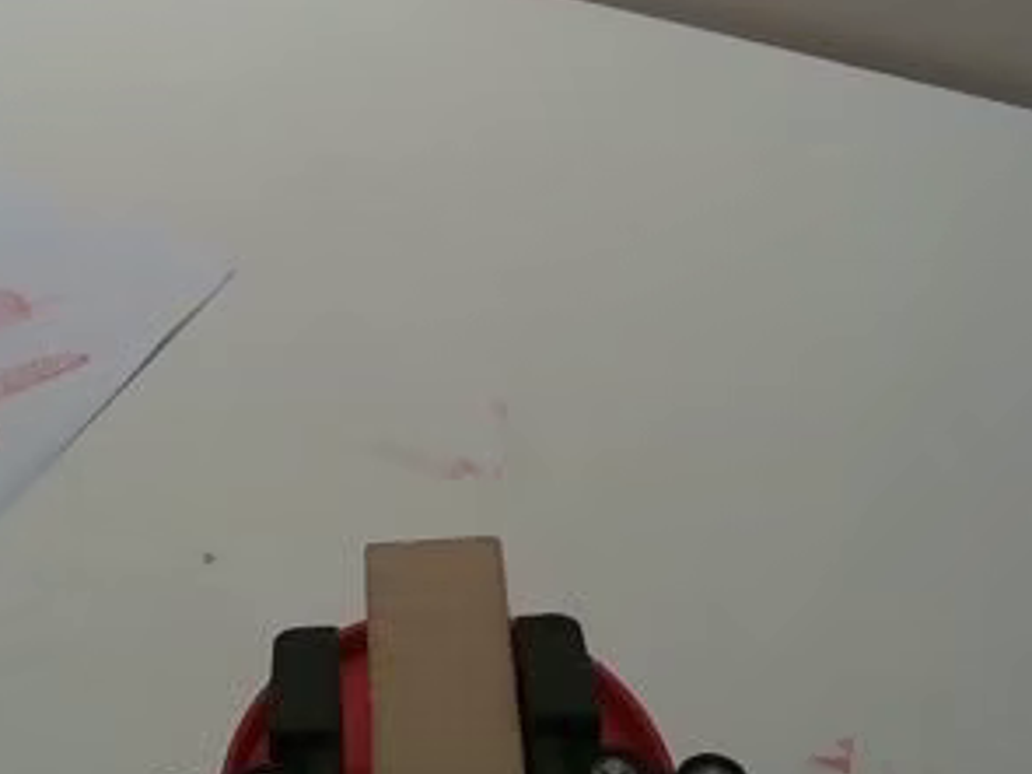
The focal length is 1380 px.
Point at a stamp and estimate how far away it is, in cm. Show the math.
Location: (439, 702)
Endpoints: (376, 747), (519, 739)
Span in the image = sqrt((519 - 376)**2 + (747 - 739)**2) = 143 px
Real span ~ 1.6 cm
Distance = focal length * real span / span in the image = 1380 * 1.6 / 143 = 15.4 cm
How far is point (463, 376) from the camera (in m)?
0.288
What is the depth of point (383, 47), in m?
0.381
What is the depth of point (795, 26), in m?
0.389
